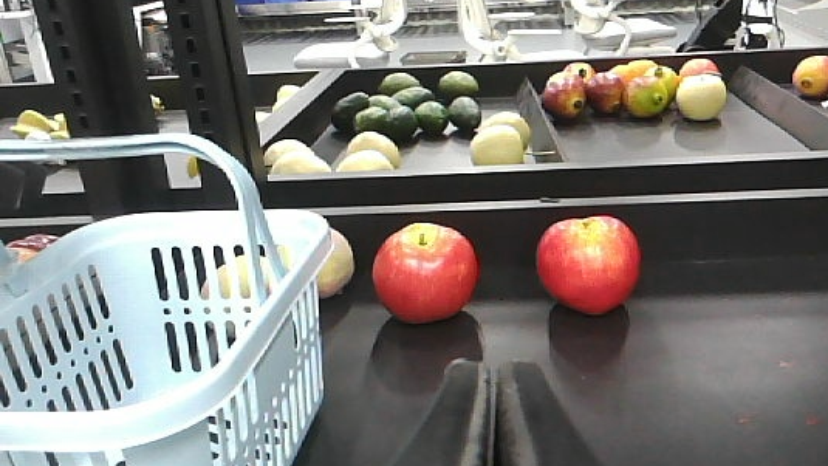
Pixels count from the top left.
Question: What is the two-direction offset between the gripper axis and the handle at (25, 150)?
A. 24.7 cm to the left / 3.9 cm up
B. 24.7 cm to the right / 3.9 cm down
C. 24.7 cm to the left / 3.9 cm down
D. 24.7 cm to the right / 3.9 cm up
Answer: C. 24.7 cm to the left / 3.9 cm down

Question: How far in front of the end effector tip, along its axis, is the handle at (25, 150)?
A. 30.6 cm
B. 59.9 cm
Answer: A. 30.6 cm

